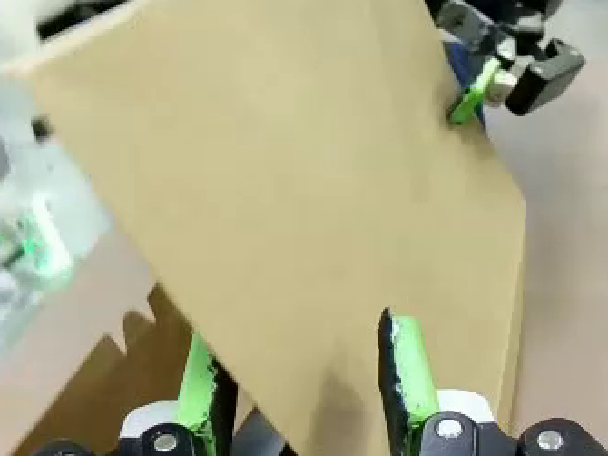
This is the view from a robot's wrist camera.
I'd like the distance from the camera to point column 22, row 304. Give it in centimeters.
About 71.4 cm.
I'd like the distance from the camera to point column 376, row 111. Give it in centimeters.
About 23.1 cm.
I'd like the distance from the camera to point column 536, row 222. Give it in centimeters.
About 48.4 cm.
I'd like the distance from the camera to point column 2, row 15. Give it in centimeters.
About 57.6 cm.
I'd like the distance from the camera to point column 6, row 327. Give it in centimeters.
About 68.3 cm.
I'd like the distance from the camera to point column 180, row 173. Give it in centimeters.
About 12.3 cm.
